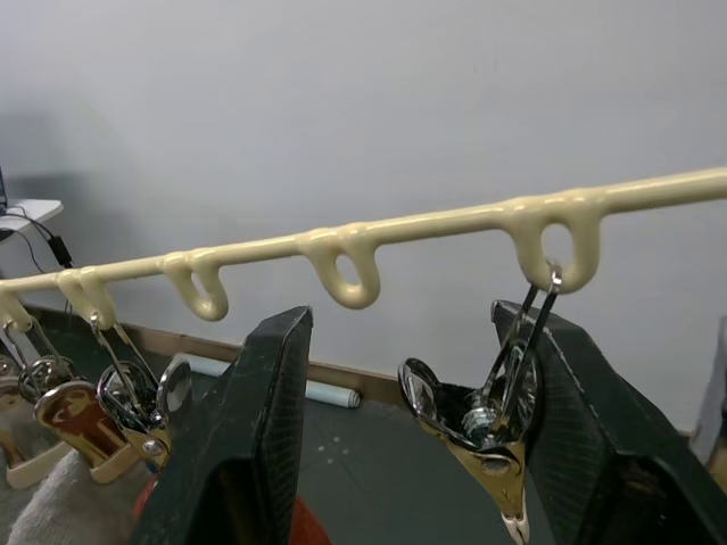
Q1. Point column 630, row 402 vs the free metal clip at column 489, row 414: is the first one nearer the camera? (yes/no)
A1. yes

